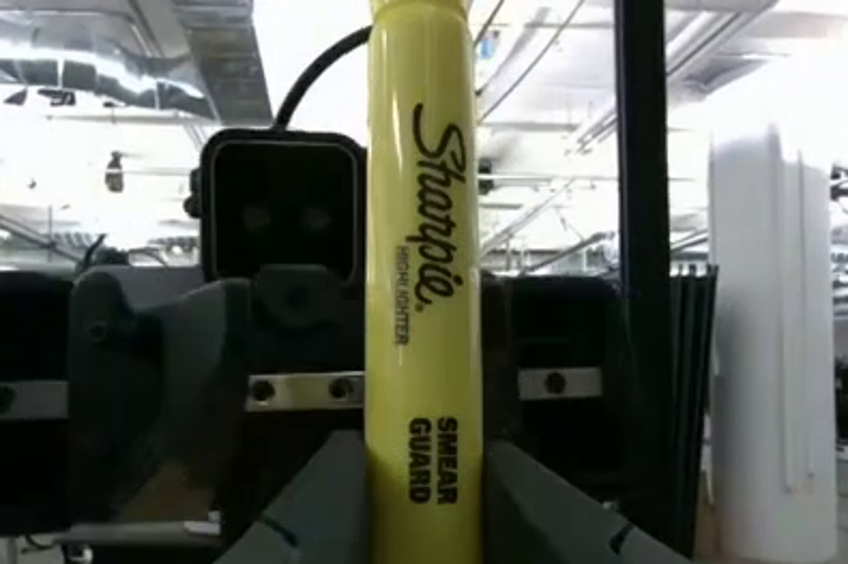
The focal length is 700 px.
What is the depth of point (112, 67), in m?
3.577
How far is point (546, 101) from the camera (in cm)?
409.1
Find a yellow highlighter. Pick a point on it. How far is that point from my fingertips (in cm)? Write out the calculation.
Where the fingertips would meet: pixel (433, 469), depth ≈ 11.0 cm
Yellow highlighter: pixel (421, 277), depth ≈ 10.0 cm
Forward = object depth − fingertip depth = 10.0 − 11.0 = -1.0 cm
Right of the fingertips ≈ -0.3 cm
Down from the fingertips ≈ -2.9 cm
Distance = √(forward² + right² + down²) = √((-1.0)² + (-0.3)² + (-2.9)²) = 3.1 cm
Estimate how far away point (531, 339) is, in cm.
19.4
